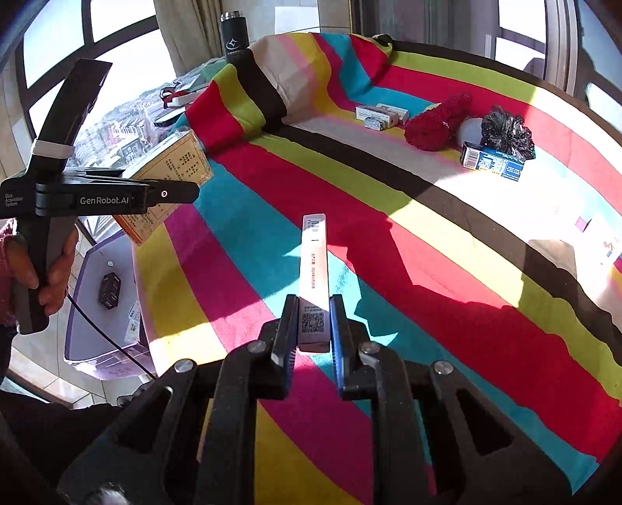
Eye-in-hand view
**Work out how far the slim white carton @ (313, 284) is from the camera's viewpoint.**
About 12.8 centimetres

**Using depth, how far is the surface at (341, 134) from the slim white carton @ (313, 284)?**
About 29.6 centimetres

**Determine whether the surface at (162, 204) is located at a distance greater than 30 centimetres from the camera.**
No

